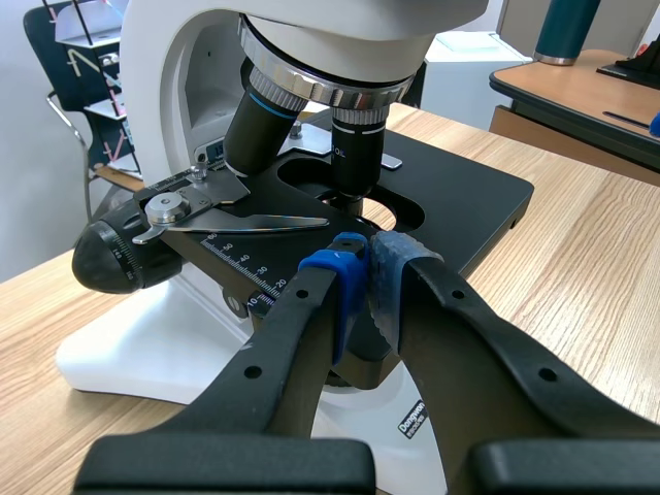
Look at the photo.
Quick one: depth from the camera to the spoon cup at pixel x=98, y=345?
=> No spoon cup in this image
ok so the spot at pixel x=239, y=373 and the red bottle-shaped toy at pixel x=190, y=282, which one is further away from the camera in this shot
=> No red bottle-shaped toy visible
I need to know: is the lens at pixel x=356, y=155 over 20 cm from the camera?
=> No
